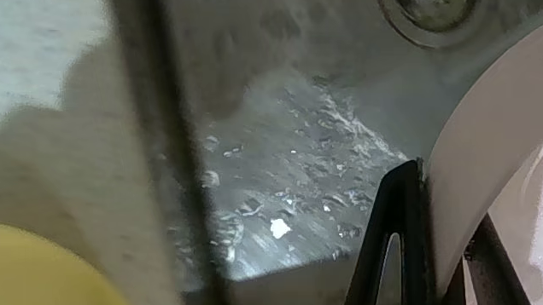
<question>How far is the spot at pixel x=34, y=71 from me, looking through this camera? Tell me briefly.</question>
<answer>Maybe 24.4 centimetres.</answer>
<question>The spot at pixel x=310, y=216: how much farther than the spot at pixel x=55, y=71? Tell me briefly.</question>
<answer>About 22.4 centimetres further away.</answer>
<question>Determine whether the spot at pixel x=229, y=217 is positioned at a distance of less than 80 centimetres from the camera. Write 1 for yes and 0 for no.</question>
<answer>1</answer>
